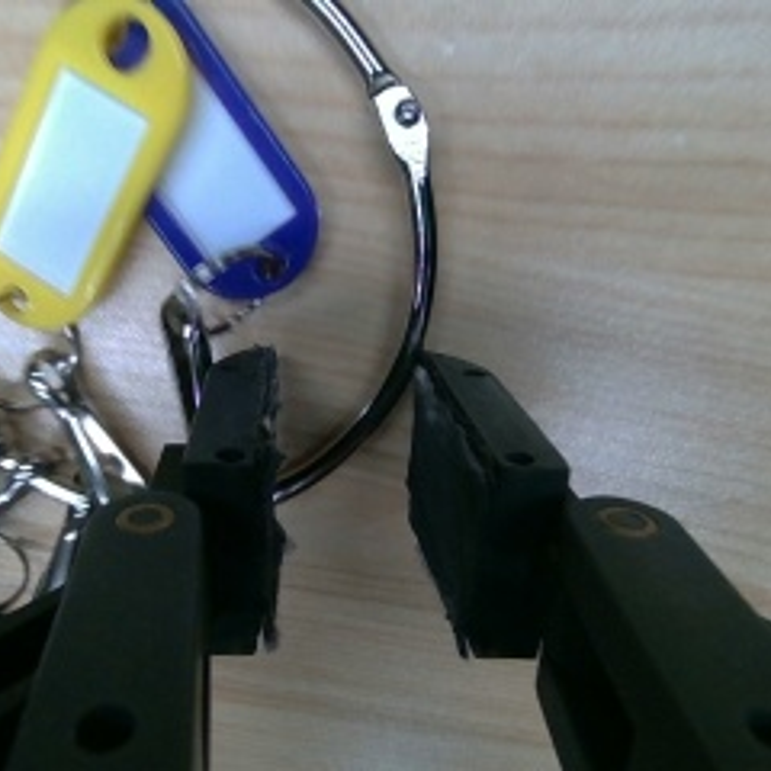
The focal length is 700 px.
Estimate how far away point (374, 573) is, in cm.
12.0
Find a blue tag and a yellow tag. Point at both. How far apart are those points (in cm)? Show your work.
Blue tag: pixel (236, 203), depth ≈ 9.7 cm
Yellow tag: pixel (97, 120), depth ≈ 9.3 cm
Offset in the image plane ≈ 2.1 cm
Depth offset = 9.7 - 9.3 = 0.4 cm
Distance = √(offset in the image plane² + depth offset²) = √(2.1² + 0.4²) = 2.1 cm
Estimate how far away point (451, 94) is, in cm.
9.4
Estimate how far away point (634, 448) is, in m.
0.11
